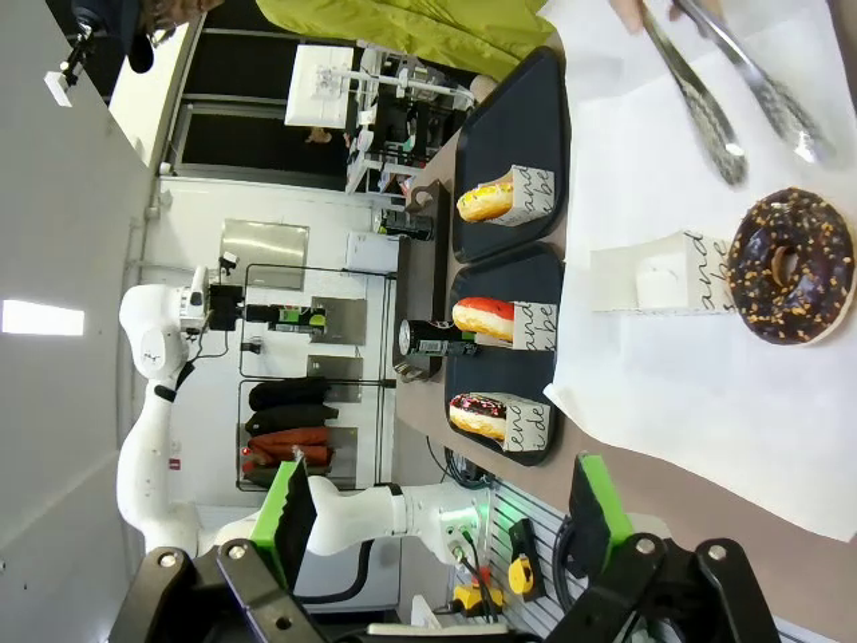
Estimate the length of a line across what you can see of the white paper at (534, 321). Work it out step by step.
Physical size: about 4.8 cm
Edges: (533, 350), (536, 303)
Size in pixels = sqrt((536 - 533)^2 + (350 - 303)^2) = 47 px
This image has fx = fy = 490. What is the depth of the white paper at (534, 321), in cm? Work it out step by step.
Distance = focal length * physical size / size in pixels = 490 * 4.8 / 47 = 50.0 cm
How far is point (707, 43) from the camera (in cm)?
26.9
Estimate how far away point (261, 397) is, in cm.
300.2
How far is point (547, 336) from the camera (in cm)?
49.0
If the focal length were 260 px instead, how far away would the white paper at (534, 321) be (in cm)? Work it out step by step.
Distance = focal length * physical size / size in pixels = 260 * 4.8 / 47 = 26.6 cm
